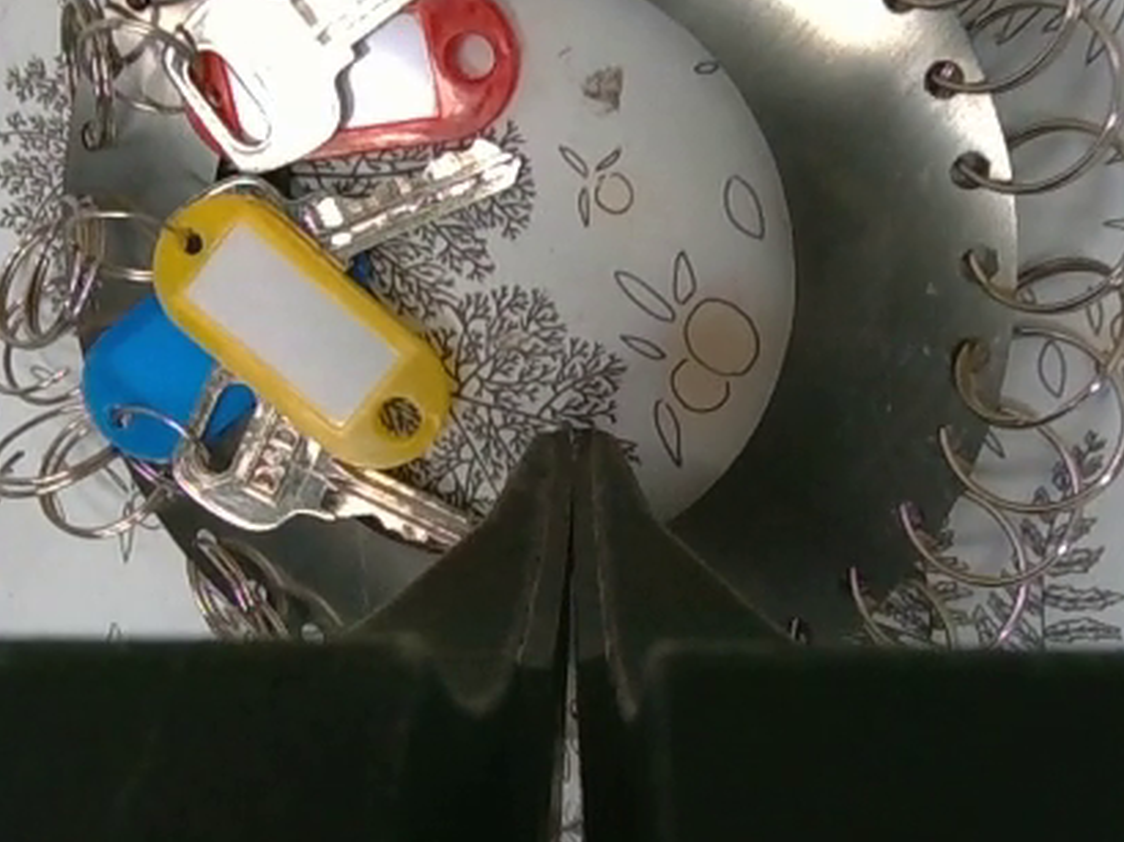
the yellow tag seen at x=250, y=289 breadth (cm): 2
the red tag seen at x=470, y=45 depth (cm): 15
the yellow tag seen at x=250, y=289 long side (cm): 5
